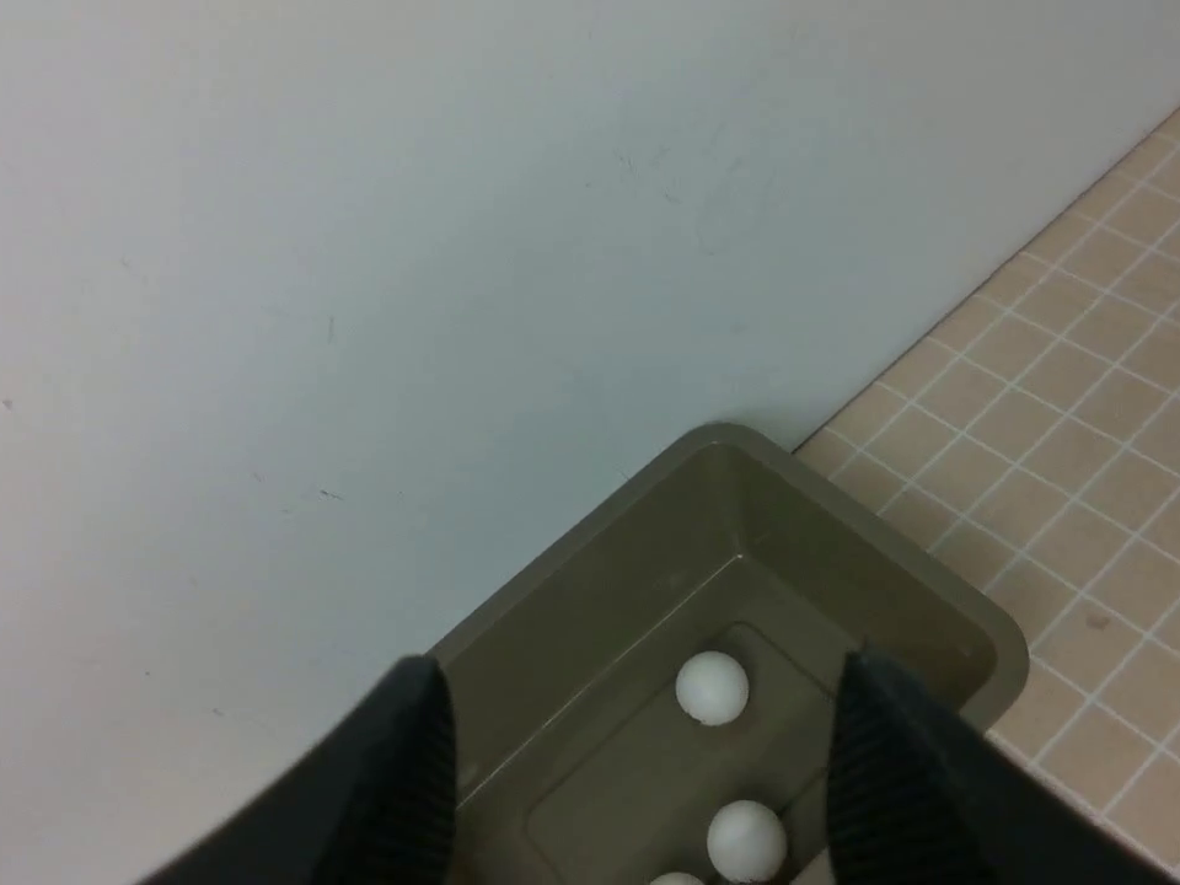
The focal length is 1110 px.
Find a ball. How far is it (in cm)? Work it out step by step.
Pixel: (713, 680)
Endpoints: (712, 652), (712, 725)
Size in pixels = 725 - 652 = 73 px
True size ≈ 3.8 cm
Depth = focal length * true size / size in pixels = 1110 * 3.8 / 73 = 57.8 cm
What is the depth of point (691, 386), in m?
0.615
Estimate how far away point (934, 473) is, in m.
0.694
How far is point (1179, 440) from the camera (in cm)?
67.8
